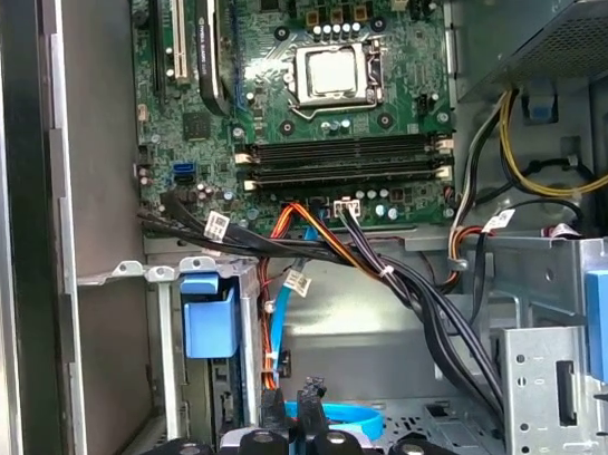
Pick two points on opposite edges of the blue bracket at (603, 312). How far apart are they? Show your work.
Physical size ≈ 4.6 cm
Edge pixels: (603, 271), (603, 381)
Size in pixels = 381 - 271 = 110 px
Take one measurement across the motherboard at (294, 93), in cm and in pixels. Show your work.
Physical size ≈ 24.3 cm
Edge pixels: (138, 100), (447, 87)
Size in pixels = sqrt((447 - 138)^2 + (100 - 87)^2) = 309 px
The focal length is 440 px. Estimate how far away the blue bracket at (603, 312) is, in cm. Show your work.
Distance from the camera = focal length * physical size / size in pixels = 440 * 4.6 / 110 = 18.4 cm
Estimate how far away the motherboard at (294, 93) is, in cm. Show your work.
Distance from the camera = focal length * physical size / size in pixels = 440 * 24.3 / 309 = 34.6 cm
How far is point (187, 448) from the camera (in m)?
0.107
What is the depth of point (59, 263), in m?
0.201
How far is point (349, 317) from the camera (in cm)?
35.8
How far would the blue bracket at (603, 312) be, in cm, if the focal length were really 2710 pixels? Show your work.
Distance from the camera = focal length * physical size / size in pixels = 2710 * 4.6 / 110 = 113.3 cm
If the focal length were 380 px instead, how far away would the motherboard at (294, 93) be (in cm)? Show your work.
Distance from the camera = focal length * physical size / size in pixels = 380 * 24.3 / 309 = 29.9 cm
